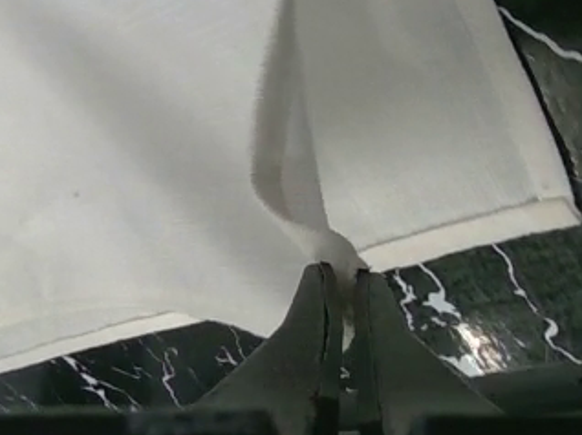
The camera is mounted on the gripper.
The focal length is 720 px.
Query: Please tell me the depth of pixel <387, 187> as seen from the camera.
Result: Somewhere near 21.3 cm.
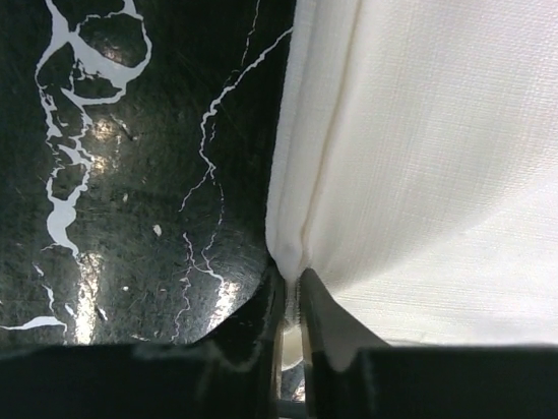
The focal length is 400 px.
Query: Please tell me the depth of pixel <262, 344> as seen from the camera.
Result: Somewhere near 7.8 cm.
